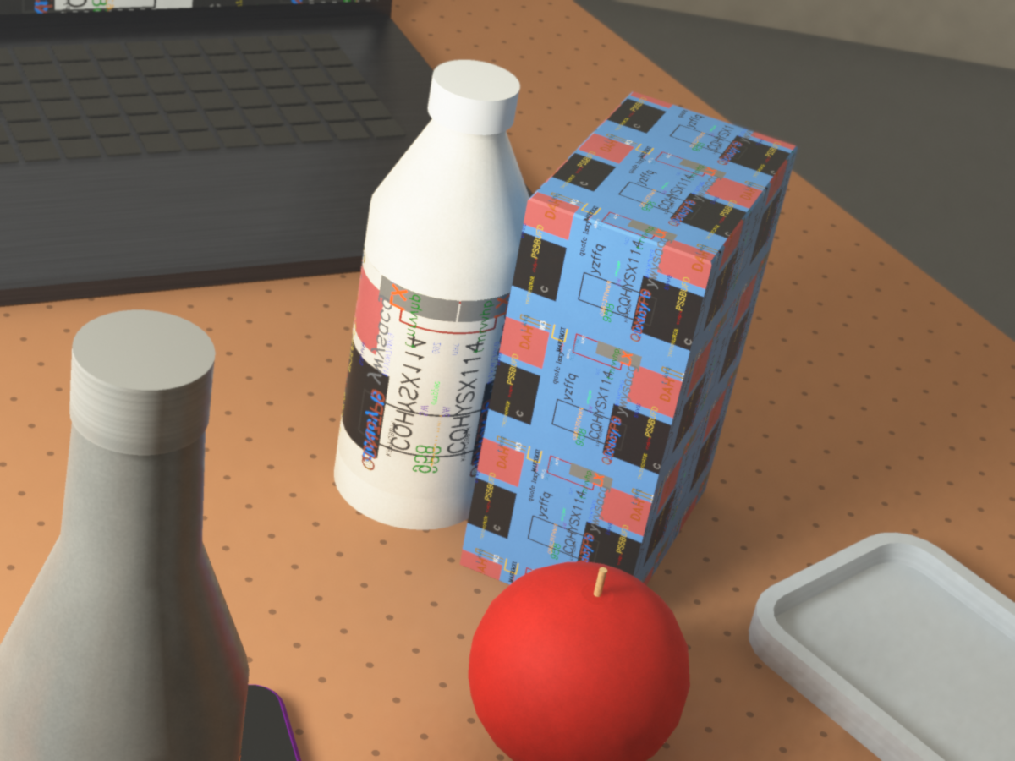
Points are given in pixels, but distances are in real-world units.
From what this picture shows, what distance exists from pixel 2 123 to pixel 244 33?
165 millimetres

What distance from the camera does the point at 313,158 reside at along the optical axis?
0.955 meters

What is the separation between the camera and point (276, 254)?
0.879 meters

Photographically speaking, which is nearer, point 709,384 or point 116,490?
point 116,490

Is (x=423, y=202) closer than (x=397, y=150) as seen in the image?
Yes

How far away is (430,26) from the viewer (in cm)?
112.4

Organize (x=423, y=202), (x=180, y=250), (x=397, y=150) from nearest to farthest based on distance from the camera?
(x=423, y=202) < (x=180, y=250) < (x=397, y=150)

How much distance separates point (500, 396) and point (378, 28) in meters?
0.437

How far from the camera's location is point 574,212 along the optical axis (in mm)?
653

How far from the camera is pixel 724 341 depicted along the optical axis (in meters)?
0.718

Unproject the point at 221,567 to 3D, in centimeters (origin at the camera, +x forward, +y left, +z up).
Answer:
(72.3, 10.3, -6.8)

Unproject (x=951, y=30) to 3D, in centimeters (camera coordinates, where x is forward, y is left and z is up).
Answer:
(311.2, -69.0, 54.4)

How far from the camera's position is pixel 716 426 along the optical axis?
775mm

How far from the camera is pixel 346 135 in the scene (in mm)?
977

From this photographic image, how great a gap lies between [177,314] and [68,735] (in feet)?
1.358

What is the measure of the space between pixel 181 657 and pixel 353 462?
30.1 centimetres

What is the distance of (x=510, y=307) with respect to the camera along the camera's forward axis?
0.679m
